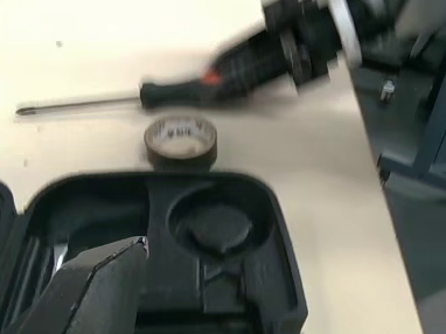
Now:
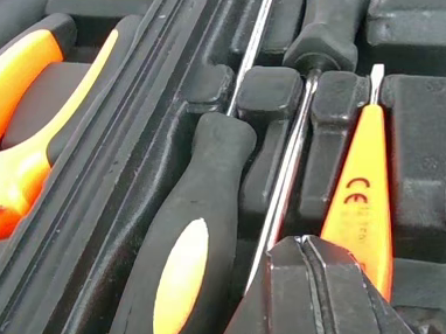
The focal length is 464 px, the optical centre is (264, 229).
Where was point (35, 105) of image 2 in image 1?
out of view
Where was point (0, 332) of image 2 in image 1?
out of view
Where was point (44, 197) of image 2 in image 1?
out of view
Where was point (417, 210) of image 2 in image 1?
out of view
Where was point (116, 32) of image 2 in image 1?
out of view
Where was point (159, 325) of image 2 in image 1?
out of view
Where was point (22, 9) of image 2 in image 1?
out of view
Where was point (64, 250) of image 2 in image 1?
out of view
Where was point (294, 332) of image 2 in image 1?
out of view
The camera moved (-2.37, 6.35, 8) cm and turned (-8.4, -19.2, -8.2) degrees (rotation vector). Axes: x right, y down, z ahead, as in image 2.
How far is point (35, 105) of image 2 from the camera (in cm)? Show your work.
Match in image 1: out of view, so can't triangulate
Estimated depth ≈ 14.9 cm
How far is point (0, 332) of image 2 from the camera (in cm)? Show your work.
Match in image 1: out of view, so can't triangulate
Estimated depth ≈ 9.8 cm
